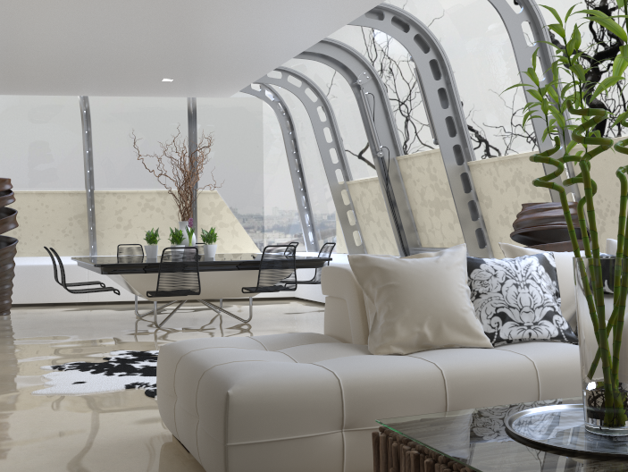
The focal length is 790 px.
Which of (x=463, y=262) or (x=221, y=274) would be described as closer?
(x=463, y=262)

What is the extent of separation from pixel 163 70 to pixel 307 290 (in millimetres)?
4154

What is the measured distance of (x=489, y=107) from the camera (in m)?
7.51

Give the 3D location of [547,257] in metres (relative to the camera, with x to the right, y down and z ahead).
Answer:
(1.21, 0.11, 4.08)

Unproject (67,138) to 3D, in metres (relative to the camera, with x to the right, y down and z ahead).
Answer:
(-3.68, -1.46, 11.92)

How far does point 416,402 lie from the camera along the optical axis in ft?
10.4

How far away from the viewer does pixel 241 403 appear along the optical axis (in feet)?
9.56

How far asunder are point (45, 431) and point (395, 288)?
2.04 meters

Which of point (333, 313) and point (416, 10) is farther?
point (416, 10)

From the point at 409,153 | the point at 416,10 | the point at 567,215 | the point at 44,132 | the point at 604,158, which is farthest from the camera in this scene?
the point at 44,132

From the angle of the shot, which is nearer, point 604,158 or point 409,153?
point 604,158

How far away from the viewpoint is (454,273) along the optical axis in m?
3.76

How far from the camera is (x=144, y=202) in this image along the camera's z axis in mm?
12262

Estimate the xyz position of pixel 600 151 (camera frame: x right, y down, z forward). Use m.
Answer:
(0.85, -0.25, 2.31)

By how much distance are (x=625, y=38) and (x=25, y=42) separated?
658 centimetres

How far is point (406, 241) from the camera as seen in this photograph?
375 inches

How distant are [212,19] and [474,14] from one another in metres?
2.36

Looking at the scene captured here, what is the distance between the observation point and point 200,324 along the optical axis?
9212mm

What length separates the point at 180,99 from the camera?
38.8 feet

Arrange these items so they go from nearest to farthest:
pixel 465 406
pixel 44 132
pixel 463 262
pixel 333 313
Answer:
pixel 465 406 → pixel 463 262 → pixel 333 313 → pixel 44 132

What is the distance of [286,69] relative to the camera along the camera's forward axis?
34.6 feet

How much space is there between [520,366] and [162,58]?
20.1 ft

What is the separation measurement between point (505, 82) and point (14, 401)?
15.9 ft
